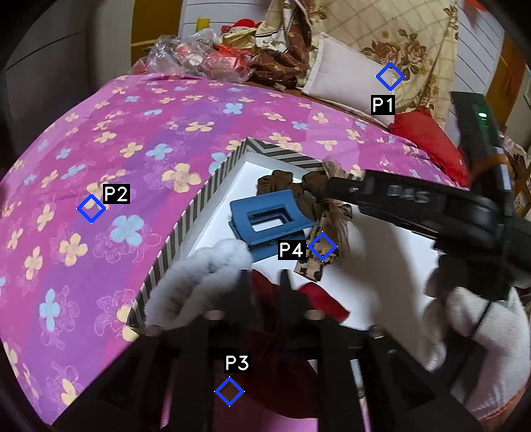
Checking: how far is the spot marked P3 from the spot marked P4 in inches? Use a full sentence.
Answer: The distance separating the spot marked P3 and the spot marked P4 is roughly 5.3 in.
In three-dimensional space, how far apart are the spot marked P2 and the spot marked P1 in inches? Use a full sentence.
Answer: Measured in 3D, the distance from the spot marked P2 to the spot marked P1 is 44.4 in.
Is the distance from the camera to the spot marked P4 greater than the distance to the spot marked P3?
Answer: Yes.
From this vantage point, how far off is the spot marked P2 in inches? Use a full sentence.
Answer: In camera coordinates, the spot marked P2 has a depth of 6.6 in.
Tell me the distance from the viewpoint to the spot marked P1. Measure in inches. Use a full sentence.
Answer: Seen from the camera, the spot marked P1 lies at a depth of 24.8 in.
